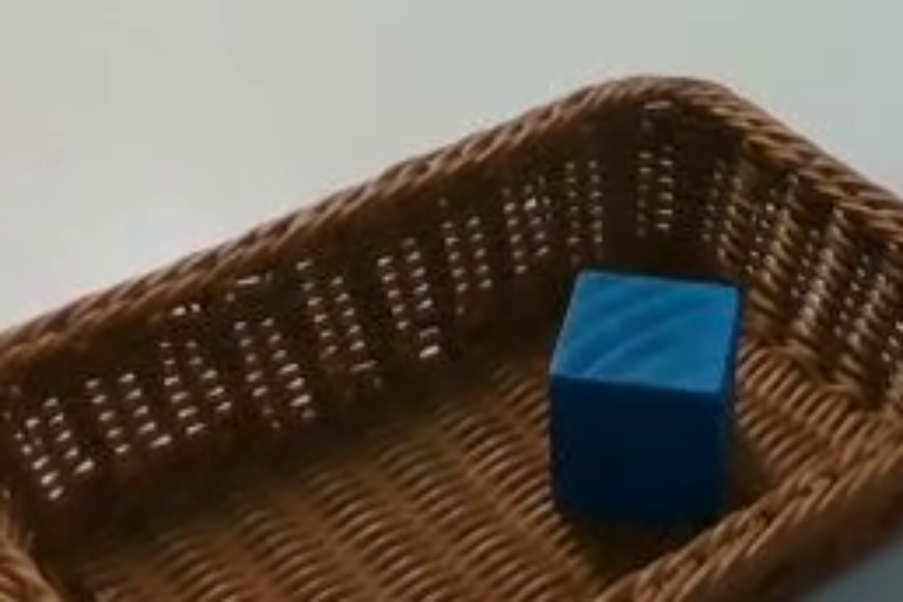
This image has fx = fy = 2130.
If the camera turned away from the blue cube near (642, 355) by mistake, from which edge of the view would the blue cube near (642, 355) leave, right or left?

right

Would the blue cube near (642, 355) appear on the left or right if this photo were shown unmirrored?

right

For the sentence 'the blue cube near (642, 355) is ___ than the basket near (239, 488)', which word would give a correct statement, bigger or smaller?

smaller

